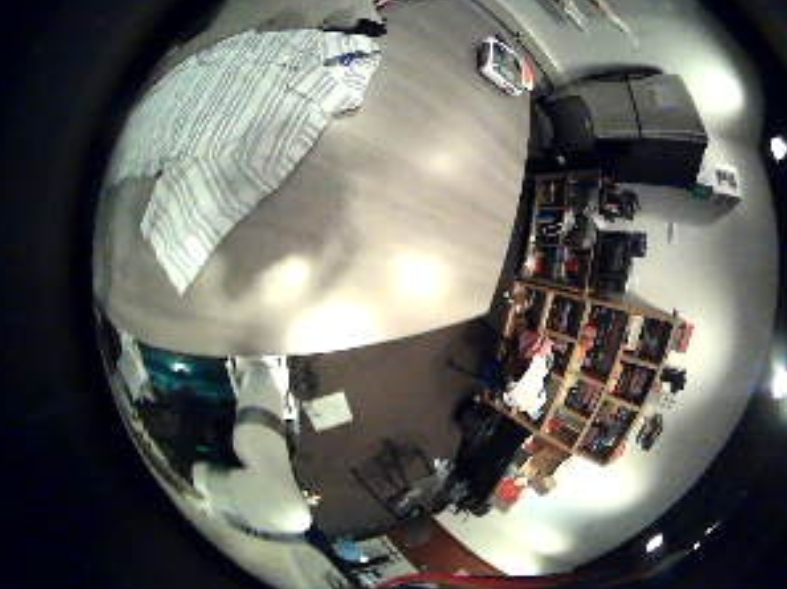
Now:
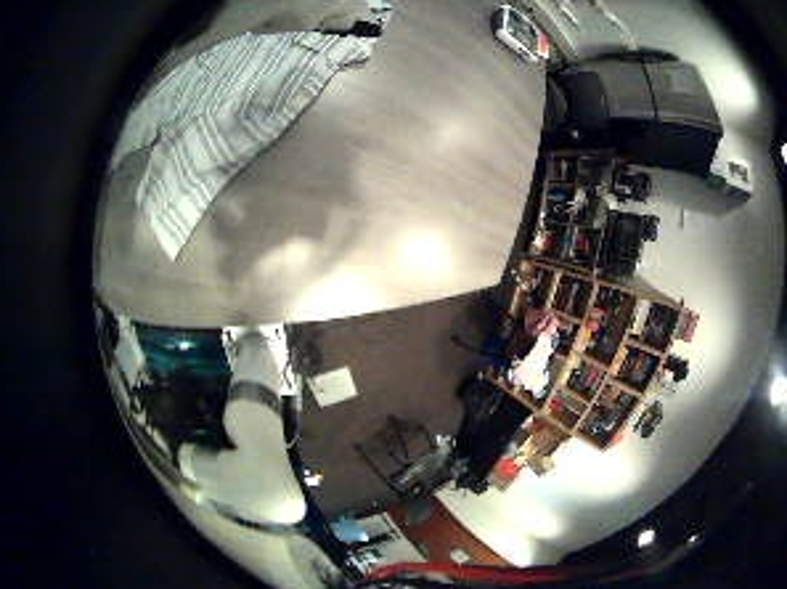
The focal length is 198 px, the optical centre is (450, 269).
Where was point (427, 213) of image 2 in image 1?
[419, 251]
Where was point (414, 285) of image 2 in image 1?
[408, 317]
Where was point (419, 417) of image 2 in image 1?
[417, 441]
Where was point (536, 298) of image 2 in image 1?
[529, 320]
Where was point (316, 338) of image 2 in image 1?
[313, 363]
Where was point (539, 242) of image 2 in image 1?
[530, 264]
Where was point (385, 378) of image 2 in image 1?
[381, 403]
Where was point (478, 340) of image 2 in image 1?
[473, 365]
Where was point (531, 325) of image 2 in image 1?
[525, 346]
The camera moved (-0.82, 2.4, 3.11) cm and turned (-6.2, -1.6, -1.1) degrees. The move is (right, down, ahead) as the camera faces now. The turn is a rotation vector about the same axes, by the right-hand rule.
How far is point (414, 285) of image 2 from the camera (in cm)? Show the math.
Same point in image 1: (408, 317)
Lens distortion: small
Without the rotation = (408, 317) rotated by (6.2, 1.6, 1.1) degrees = (414, 294)
Disparity in y = 294 − 285 = 9 px, too small to triangulate
Depth ≈ 37.8 cm
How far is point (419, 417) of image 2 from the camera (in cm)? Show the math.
Same point in image 1: (417, 441)
Lens distortion: too large to triangulate
Depth ≈ 170.7 cm
